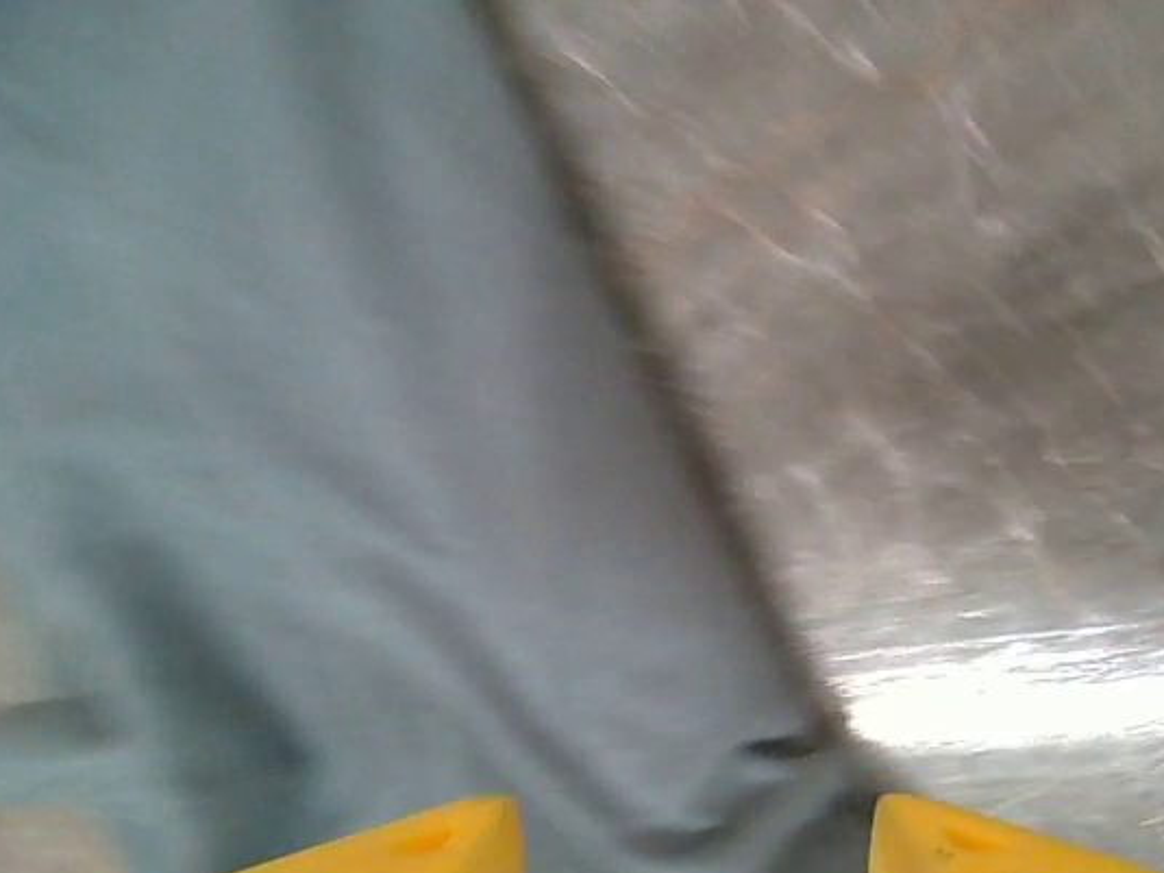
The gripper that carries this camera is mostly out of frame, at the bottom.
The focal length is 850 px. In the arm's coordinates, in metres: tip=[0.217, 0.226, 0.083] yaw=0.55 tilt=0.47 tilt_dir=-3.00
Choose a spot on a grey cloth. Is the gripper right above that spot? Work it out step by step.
Grey cloth: at (364, 549)
Where the gripper would land: (850, 625)
Gap right in the picture: about -0.104 m
Gap up in the picture: about 0.003 m
Picture right, in the arm's axes = (cos(yaw), sin(yaw)) = (cos(0.55), sin(0.55)) = (0.853, 0.523)
Picture up, in the arm's axes = (-sin(yaw), cos(yaw)) = (-0.523, 0.853)
Move = gap right * picture right + gap up * picture up = -0.104 * (0.853, 0.523) + 0.003 * (-0.523, 0.853) = (-0.090, -0.052) m
Target = tip + move = (0.217, 0.226) + (-0.090, -0.052) = (0.127, 0.174) m
Distance to move = sqrt((-0.090)^2 + (-0.052)^2) = 0.104 m
Lined up (within 0.02 m)? 0.104 >= 0.02, so no
